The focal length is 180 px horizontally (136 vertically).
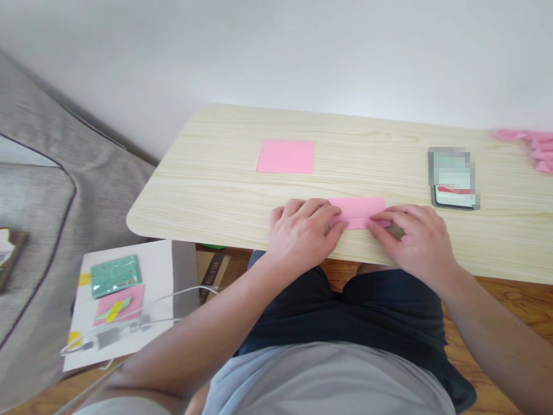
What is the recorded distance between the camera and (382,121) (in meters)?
0.363

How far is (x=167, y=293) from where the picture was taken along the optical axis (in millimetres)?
573

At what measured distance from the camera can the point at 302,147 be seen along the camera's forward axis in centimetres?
36.8

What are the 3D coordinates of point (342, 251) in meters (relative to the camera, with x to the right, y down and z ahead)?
(0.100, 0.088, 0.262)

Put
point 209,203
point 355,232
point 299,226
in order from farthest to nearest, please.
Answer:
point 209,203, point 355,232, point 299,226

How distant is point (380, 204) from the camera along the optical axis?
287 millimetres

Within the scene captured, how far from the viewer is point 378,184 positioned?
0.305m

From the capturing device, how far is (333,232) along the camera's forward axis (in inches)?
10.10

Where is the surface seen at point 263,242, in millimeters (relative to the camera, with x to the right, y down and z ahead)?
(-18, 75, 298)

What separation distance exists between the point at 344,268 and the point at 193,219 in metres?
0.831

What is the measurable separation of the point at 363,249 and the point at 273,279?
0.143 metres

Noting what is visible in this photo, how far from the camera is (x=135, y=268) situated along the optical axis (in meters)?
0.599

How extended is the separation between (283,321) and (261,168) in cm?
36.4

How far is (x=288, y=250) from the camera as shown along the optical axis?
23.3 cm

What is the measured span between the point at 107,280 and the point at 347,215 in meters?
0.689

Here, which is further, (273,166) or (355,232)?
(273,166)

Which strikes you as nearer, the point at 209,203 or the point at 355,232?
the point at 355,232

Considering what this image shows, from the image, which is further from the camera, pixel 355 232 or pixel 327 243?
pixel 355 232

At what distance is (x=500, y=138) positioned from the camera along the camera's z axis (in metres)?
0.292

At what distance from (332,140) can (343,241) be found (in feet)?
0.909

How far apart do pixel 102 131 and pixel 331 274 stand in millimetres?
1076

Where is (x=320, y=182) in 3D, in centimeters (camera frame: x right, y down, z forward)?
(8.0, -6.1, 32.3)

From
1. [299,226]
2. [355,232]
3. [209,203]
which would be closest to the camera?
[299,226]
